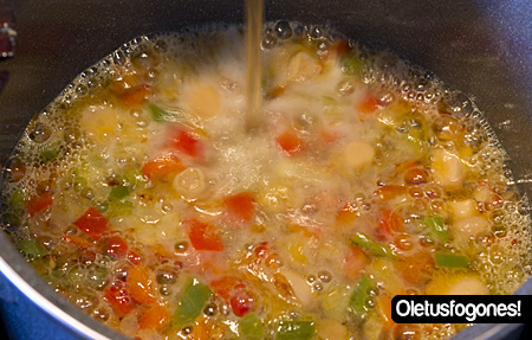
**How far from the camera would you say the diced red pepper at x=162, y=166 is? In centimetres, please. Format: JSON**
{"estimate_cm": 40.0}

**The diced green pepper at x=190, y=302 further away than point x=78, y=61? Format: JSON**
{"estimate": false}

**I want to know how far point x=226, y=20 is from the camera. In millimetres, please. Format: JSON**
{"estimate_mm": 443}

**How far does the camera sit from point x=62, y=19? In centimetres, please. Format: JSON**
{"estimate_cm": 41.1}

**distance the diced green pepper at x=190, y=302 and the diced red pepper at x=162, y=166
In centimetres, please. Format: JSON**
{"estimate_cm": 6.1}

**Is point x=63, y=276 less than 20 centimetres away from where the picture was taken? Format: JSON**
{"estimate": false}

